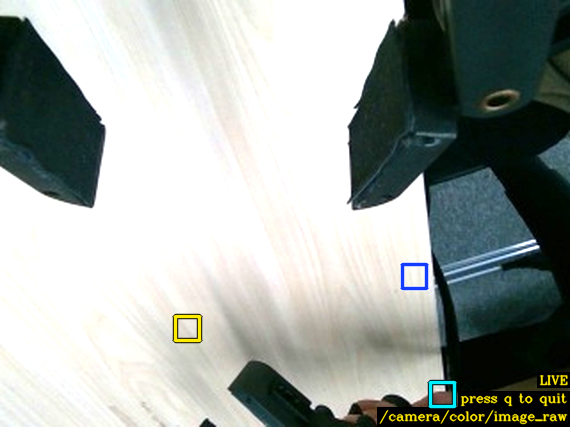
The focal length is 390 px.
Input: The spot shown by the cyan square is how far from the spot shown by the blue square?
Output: 8.9 cm
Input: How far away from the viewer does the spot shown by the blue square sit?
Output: 29.3 cm
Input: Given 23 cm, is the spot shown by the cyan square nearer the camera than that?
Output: nope
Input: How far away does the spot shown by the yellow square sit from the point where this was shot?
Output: 28.9 cm
